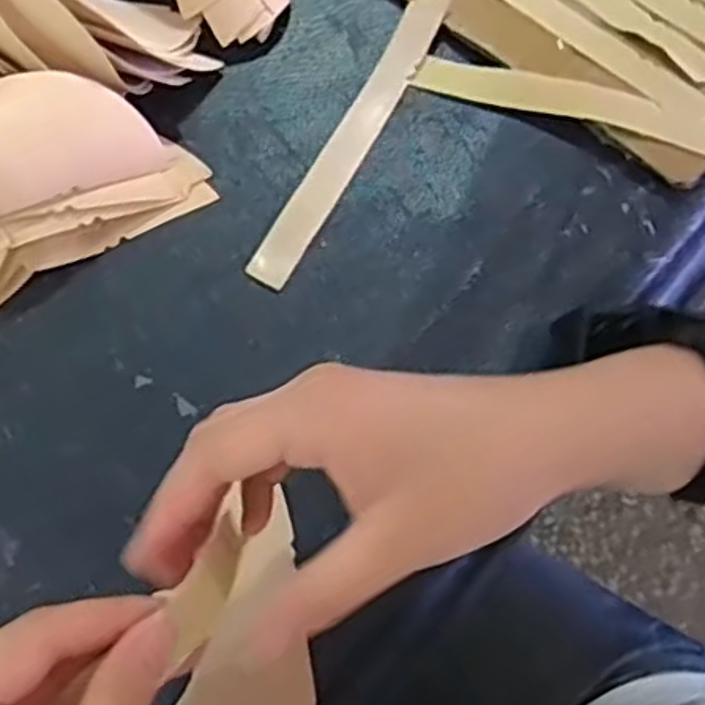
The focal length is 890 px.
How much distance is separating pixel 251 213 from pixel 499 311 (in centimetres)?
12.5

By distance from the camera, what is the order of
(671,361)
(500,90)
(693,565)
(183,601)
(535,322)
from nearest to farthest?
(183,601) < (671,361) < (535,322) < (500,90) < (693,565)

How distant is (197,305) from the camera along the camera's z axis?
401 mm

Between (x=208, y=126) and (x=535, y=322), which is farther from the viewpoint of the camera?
(x=208, y=126)

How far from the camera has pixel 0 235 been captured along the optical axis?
1.247 feet

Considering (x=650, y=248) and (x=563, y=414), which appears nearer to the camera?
(x=563, y=414)

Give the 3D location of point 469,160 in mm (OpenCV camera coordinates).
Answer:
(57, -94, 427)

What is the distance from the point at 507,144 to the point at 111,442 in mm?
232

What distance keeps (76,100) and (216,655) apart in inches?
9.62

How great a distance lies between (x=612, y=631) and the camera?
545mm

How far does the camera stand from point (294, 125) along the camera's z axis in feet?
1.43

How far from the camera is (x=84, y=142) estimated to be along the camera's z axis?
39.5cm

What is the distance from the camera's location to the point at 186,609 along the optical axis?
27.2 cm

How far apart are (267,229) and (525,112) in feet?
0.46

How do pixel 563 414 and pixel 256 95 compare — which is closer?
pixel 563 414

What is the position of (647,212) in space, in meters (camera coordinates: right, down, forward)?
(0.140, -0.067, 0.418)

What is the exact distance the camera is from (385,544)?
269 mm

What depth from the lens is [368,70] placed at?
446 millimetres

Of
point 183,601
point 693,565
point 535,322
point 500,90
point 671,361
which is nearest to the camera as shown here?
point 183,601

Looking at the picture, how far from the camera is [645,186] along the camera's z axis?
1.384ft

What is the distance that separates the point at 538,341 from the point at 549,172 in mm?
94

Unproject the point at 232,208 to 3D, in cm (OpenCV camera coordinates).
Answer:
(-5.7, -6.8, 41.8)
